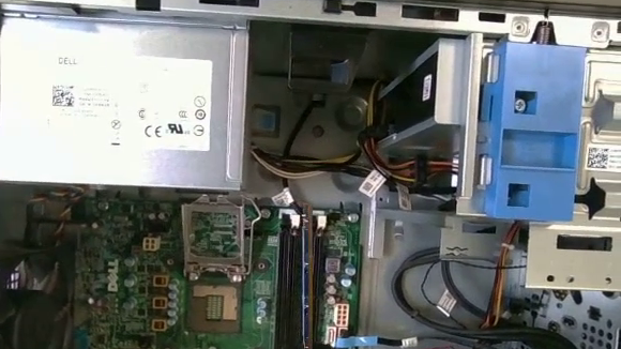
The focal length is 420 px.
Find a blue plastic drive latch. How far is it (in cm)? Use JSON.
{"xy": [531, 108], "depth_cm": 19.7}
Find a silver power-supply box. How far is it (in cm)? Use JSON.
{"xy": [108, 103], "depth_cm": 19.9}
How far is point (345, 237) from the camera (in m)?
0.350
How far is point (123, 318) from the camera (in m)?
0.349
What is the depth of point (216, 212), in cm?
34.4
